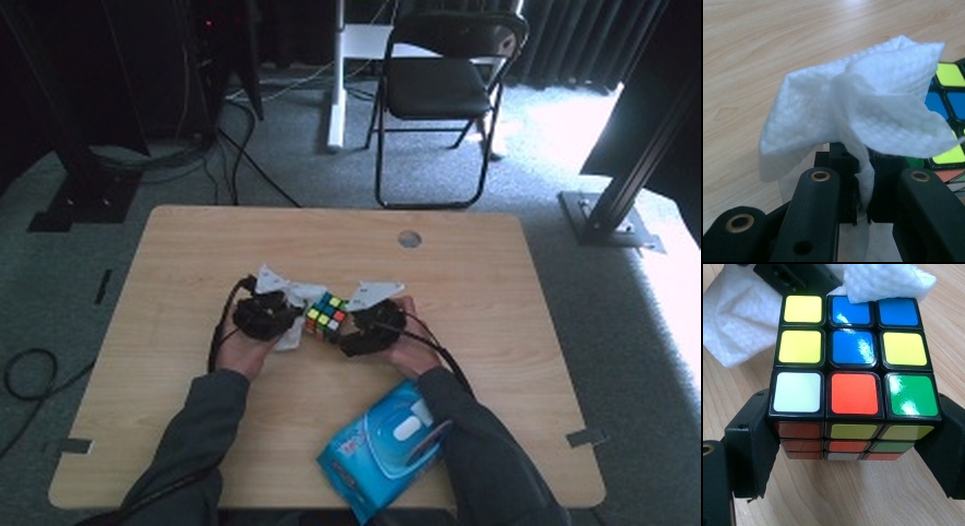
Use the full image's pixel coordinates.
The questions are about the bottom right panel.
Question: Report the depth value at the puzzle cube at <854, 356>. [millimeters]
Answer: Approximately 81 mm.

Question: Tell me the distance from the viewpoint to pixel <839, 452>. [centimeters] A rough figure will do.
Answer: Roughly 10 cm.

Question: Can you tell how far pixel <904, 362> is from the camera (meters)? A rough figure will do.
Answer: About 0.08 m from the camera.

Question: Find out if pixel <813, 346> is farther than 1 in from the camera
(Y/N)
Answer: Y

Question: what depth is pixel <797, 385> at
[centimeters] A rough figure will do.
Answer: 8 cm or so.

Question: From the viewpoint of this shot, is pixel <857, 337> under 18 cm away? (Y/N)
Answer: Y

